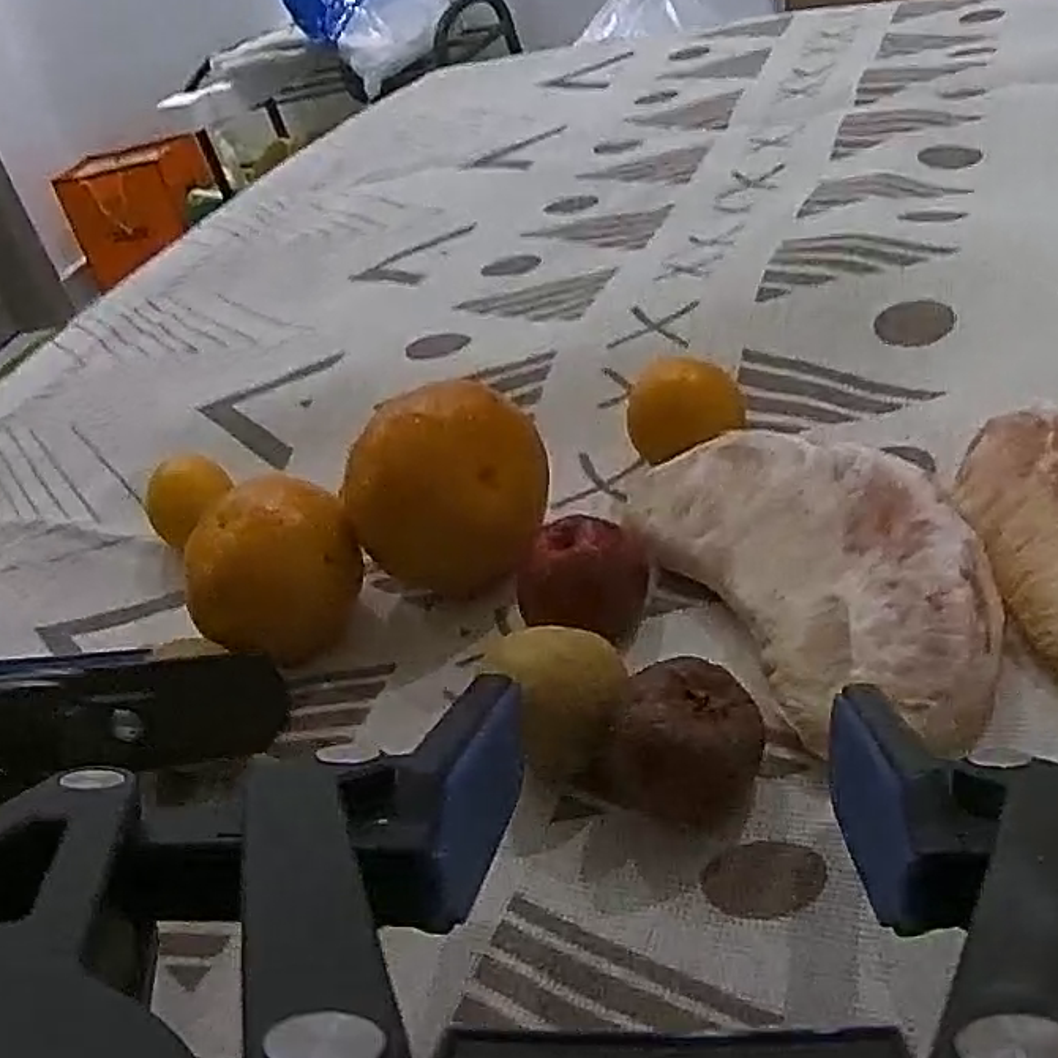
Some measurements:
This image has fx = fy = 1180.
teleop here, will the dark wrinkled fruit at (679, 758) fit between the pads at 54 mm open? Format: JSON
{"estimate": true}

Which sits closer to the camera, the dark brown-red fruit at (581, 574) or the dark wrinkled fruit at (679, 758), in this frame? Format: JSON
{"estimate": "dark wrinkled fruit"}

